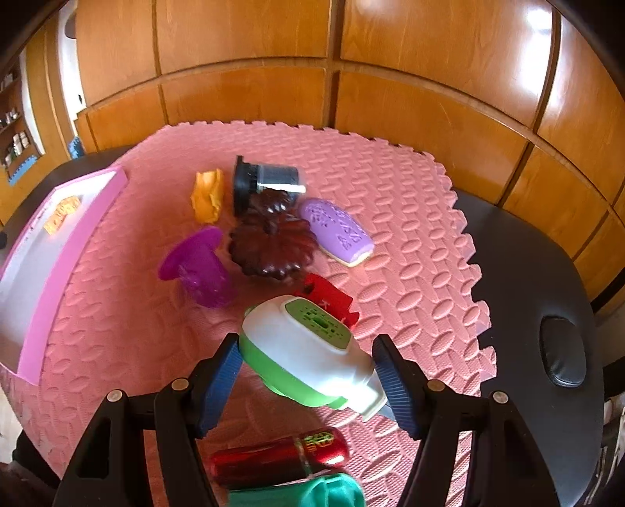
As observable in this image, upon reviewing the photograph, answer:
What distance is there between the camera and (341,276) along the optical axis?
0.191 m

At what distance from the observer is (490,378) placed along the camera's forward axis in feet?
0.457

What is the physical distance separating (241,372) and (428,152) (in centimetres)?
45.0

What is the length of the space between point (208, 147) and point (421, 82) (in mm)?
365

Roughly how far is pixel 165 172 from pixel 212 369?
1.019 feet

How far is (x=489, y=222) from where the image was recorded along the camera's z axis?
0.279 meters

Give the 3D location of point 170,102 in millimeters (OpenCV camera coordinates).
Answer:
(-309, -385, 374)

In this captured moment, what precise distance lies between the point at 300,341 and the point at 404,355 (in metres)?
0.096

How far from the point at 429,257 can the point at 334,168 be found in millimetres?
167

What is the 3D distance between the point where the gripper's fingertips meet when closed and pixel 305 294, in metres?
0.039

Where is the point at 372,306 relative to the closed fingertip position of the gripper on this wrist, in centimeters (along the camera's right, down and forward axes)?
(4.8, -1.1, 4.7)

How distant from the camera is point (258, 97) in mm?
356

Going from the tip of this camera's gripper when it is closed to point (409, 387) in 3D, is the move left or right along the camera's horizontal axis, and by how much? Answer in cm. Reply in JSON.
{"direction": "right", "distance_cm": 3.6}

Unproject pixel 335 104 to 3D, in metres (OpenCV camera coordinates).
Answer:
(0.049, -0.297, 0.347)

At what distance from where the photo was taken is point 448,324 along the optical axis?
169 millimetres

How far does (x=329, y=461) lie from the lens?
9.1 centimetres

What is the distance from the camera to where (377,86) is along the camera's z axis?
298 millimetres

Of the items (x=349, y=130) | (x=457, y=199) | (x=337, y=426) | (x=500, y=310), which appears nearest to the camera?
(x=337, y=426)

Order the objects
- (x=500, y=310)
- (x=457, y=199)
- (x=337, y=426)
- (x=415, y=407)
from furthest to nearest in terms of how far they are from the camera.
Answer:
(x=457, y=199) → (x=500, y=310) → (x=337, y=426) → (x=415, y=407)

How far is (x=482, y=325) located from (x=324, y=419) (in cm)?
15.7

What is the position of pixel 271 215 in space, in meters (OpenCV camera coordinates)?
(-0.022, -0.035, 0.141)

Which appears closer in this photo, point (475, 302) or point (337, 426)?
point (337, 426)

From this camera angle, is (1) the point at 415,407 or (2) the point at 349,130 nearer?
(1) the point at 415,407

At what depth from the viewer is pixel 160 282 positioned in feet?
0.573

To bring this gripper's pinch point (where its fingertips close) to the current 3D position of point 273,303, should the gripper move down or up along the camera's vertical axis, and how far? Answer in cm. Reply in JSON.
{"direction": "up", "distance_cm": 2.3}

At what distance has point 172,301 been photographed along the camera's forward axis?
0.166m
